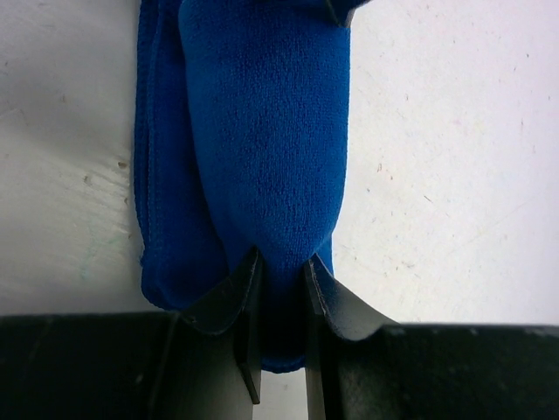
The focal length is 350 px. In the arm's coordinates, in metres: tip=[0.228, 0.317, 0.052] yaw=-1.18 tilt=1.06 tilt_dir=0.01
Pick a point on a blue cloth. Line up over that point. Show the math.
Blue cloth: pixel (241, 133)
Spot straight below the gripper: (239, 253)
Gap right in the picture ≈ -0.026 m
Gap up in the picture ≈ 0.047 m
Picture right, in the arm's axes = (cos(yaw), sin(yaw)) = (cos(-1.18), sin(-1.18)) = (0.381, -0.925)
Picture up, in the arm's axes = (-sin(yaw), cos(yaw)) = (0.925, 0.381)
Move = gap right × picture right + gap up × picture up = -0.026 × (0.381, -0.925) + 0.047 × (0.925, 0.381) = (0.034, 0.042) m
Target = tip + move = (0.228, 0.317) + (0.034, 0.042) = (0.262, 0.359) m
Distance to move = √(0.034² + 0.042²) = 0.054 m
Lined up before moving (within 0.02 m)? 0.054 ≥ 0.02, so no
